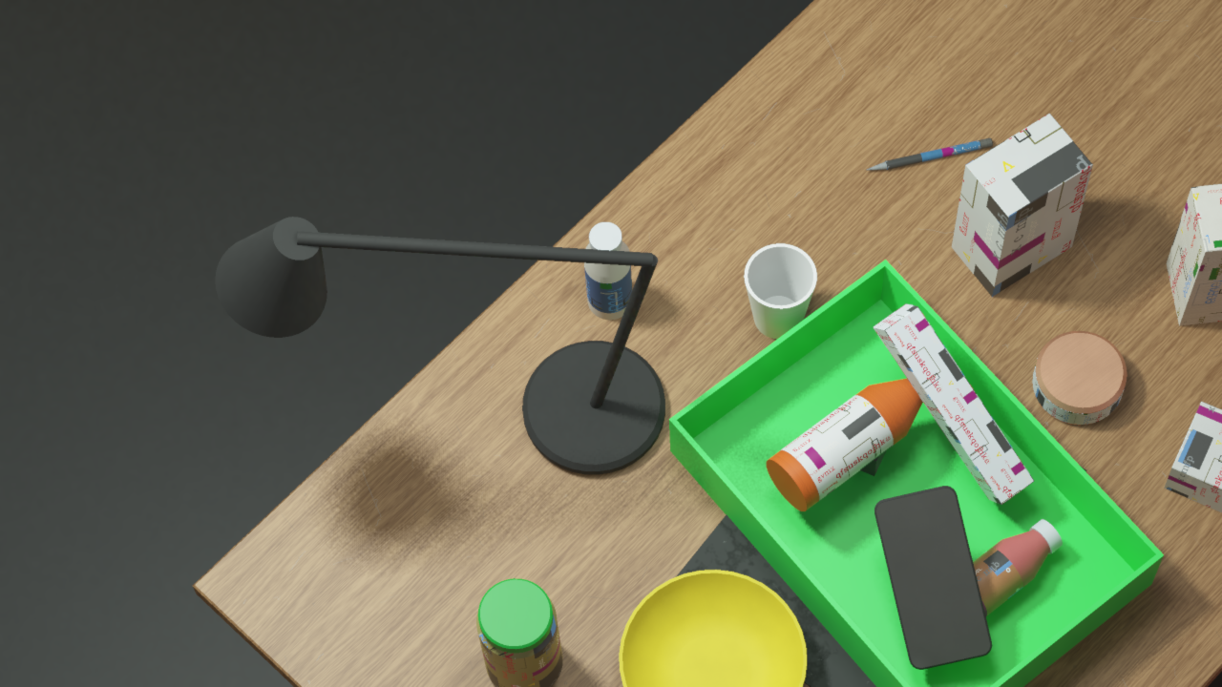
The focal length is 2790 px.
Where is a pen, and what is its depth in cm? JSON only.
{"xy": [934, 155], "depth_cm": 273.4}
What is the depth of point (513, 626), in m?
2.406
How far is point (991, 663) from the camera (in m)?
2.517
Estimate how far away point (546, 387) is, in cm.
263.1
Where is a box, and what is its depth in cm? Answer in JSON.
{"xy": [954, 404], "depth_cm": 251.3}
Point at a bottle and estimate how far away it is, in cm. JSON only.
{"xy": [607, 279], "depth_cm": 259.9}
